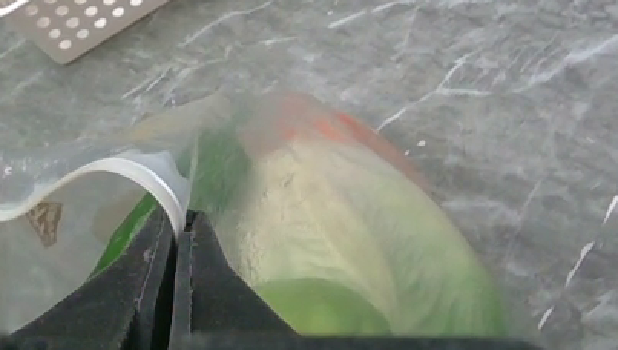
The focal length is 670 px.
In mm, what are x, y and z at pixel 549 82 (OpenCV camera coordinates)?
(136, -54, 404)

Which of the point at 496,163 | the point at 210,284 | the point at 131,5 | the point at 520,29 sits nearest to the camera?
the point at 210,284

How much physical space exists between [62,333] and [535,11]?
0.400 metres

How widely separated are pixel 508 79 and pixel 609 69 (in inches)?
2.09

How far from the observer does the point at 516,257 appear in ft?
1.220

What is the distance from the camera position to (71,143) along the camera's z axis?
1.452 feet

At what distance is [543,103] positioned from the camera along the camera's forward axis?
400 mm

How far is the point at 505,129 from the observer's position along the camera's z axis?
0.398m

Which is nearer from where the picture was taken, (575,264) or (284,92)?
(575,264)

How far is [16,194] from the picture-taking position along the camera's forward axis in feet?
0.645

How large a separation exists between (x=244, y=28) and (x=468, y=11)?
144mm

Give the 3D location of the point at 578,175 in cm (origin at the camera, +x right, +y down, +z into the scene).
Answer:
(14.2, 0.0, 38.2)

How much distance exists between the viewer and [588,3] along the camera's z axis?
1.372 ft

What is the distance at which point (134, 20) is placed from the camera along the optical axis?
1.525 feet

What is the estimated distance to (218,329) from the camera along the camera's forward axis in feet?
0.268

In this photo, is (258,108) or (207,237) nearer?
(207,237)

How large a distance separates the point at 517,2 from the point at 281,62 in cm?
14.9

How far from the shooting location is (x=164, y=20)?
1.530ft

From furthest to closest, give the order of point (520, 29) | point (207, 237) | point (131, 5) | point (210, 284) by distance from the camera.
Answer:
point (131, 5), point (520, 29), point (207, 237), point (210, 284)

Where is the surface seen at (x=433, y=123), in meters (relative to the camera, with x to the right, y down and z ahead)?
(0.071, -0.031, 0.406)

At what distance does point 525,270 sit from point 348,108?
0.441 feet

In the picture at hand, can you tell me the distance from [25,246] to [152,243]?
10.5cm
